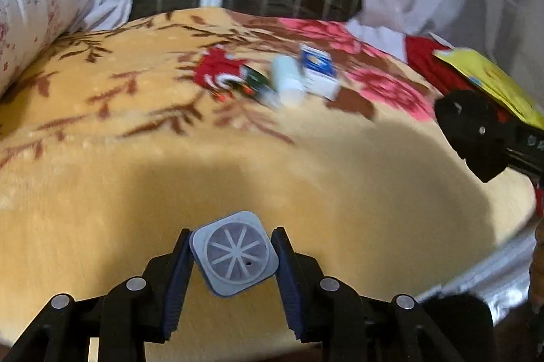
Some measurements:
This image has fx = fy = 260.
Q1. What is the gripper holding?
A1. It is holding a small pale grey, rounded-square object with a spoked circle on its face.

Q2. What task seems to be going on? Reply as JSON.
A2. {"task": "picking up or placing a small object over a patterned cloth"}

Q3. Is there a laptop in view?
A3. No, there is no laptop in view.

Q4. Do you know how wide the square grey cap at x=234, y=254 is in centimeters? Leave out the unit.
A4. 3.1

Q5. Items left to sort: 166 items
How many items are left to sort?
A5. 166 items

